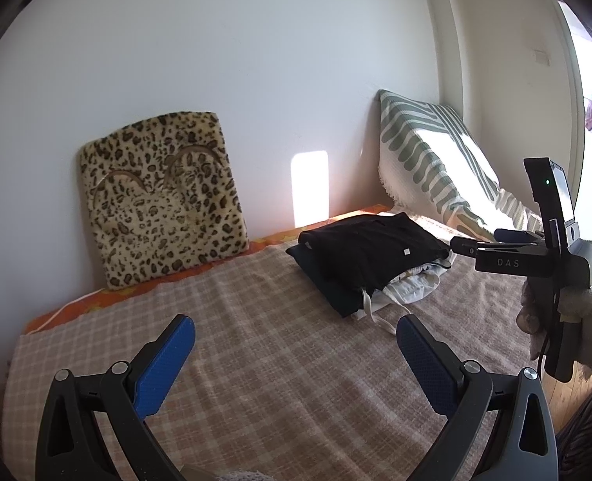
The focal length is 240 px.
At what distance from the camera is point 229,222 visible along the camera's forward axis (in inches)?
20.62

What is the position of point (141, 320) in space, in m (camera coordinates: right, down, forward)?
(-0.274, 0.141, 0.348)

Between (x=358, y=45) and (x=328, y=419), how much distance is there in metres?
0.955

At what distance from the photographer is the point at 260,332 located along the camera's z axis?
0.330m

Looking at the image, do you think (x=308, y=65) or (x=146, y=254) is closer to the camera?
(x=146, y=254)

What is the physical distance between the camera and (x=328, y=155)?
72.4 centimetres

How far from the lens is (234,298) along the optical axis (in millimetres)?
402

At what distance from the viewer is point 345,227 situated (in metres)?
0.429

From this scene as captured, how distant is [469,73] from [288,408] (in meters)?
1.475

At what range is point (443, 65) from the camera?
784 millimetres

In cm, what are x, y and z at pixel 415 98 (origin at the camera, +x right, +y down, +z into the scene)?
(50.4, -60.5, 80.5)

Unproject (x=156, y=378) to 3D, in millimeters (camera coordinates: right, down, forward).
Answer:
(-51, 50, 67)

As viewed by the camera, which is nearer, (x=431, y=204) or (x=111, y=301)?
(x=111, y=301)

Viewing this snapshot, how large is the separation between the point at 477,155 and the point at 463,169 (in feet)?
0.766

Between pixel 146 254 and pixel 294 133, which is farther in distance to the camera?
pixel 294 133

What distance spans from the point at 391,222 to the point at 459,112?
936mm

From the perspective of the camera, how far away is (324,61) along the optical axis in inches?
22.88

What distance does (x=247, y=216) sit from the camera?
67.6 centimetres

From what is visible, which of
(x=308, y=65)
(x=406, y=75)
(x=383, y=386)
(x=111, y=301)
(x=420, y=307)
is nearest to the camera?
(x=383, y=386)

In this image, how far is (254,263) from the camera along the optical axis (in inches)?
19.38

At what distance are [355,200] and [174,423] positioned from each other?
82.7 centimetres

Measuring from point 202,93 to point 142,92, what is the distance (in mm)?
151

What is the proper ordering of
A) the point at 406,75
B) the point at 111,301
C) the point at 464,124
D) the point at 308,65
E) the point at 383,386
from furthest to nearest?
1. the point at 464,124
2. the point at 406,75
3. the point at 308,65
4. the point at 111,301
5. the point at 383,386
